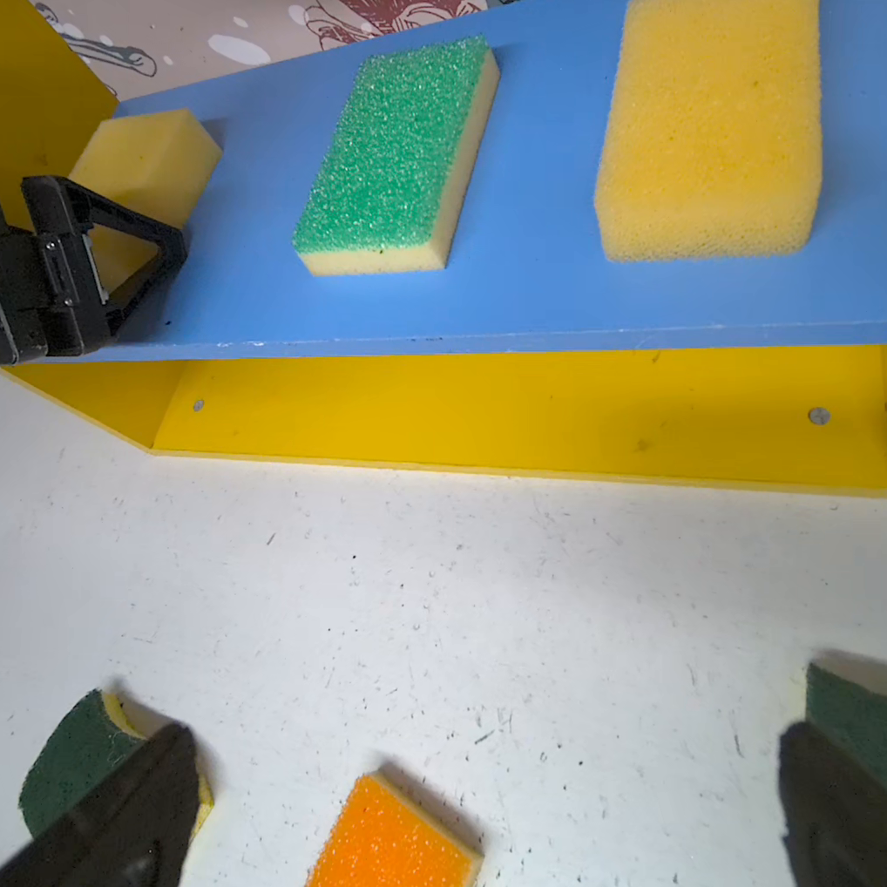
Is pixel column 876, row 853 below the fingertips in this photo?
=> yes
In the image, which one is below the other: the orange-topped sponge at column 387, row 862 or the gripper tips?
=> the orange-topped sponge at column 387, row 862
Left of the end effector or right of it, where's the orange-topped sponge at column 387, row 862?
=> left
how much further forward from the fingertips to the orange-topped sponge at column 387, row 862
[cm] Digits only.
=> 9.4
